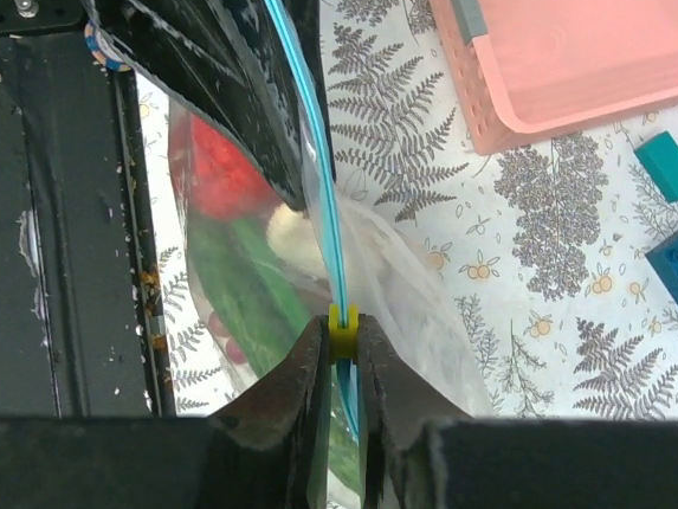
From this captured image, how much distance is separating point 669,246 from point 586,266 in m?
0.059

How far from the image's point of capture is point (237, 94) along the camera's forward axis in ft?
0.457

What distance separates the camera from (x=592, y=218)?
0.387 metres

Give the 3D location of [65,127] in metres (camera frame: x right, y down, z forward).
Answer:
(-0.193, -0.090, 0.362)

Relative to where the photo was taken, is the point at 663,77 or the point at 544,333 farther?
the point at 663,77

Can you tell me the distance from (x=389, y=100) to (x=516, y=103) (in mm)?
97

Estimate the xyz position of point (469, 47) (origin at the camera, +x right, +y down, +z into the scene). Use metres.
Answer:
(0.080, -0.126, 0.313)

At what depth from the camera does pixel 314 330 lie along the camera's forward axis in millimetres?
126

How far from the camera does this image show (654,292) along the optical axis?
15.16 inches

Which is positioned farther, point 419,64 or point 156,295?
point 419,64

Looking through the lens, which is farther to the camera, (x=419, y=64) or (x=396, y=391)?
(x=419, y=64)

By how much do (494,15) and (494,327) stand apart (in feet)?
0.784

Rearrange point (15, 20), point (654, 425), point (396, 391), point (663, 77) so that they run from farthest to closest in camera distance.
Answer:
1. point (663, 77)
2. point (15, 20)
3. point (396, 391)
4. point (654, 425)

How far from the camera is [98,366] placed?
0.348 meters

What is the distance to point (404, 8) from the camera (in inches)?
15.43

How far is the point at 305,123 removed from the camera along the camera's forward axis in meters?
0.135

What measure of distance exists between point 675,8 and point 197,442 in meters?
0.512

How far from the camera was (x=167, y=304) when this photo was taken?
35.7cm

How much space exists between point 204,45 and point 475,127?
0.273 metres

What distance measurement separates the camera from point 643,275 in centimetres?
38.6

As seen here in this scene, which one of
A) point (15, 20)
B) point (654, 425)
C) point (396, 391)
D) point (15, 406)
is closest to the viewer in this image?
point (654, 425)

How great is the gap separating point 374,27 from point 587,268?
0.243m

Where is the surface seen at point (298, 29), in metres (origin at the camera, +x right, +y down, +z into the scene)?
(-0.010, -0.055, 0.126)
